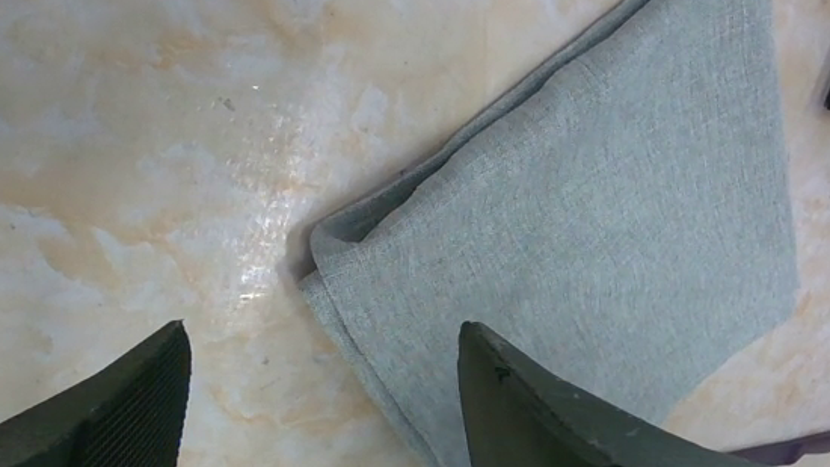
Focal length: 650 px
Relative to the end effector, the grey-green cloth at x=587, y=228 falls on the right.
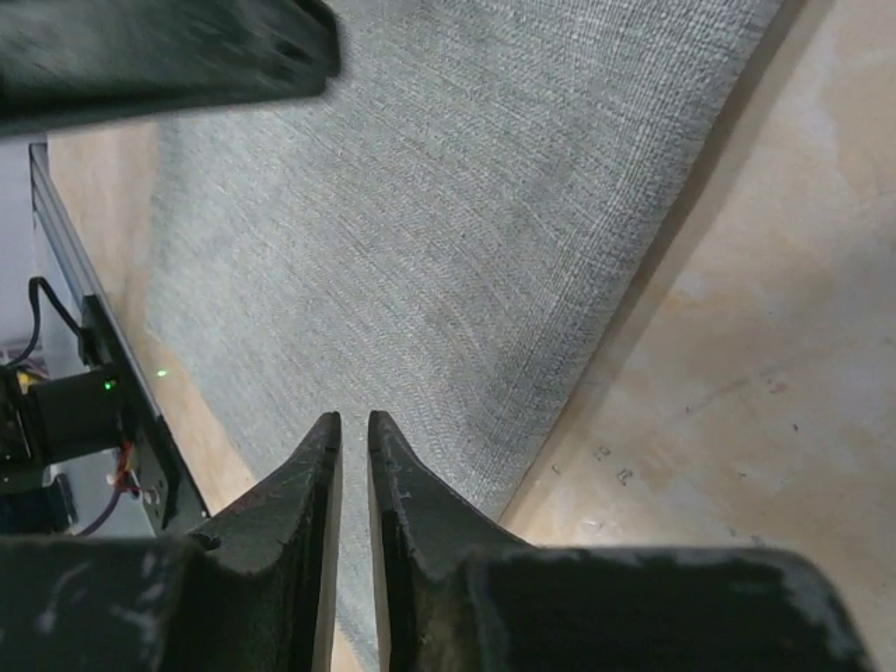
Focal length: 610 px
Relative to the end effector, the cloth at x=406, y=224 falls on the right.
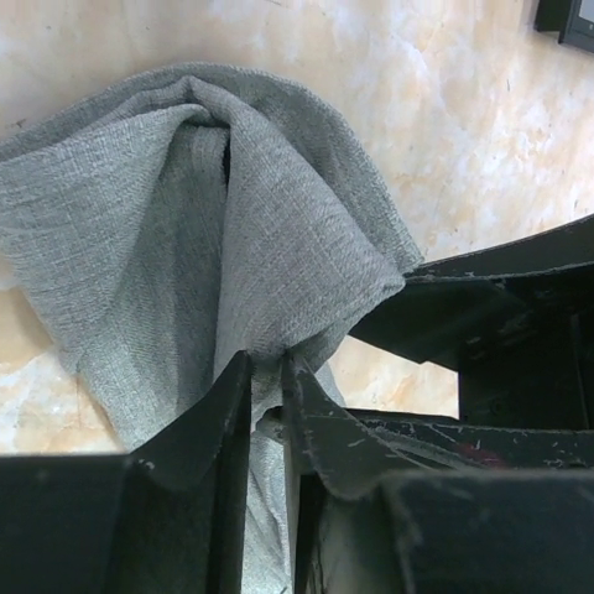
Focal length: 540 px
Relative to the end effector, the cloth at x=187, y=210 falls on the left.
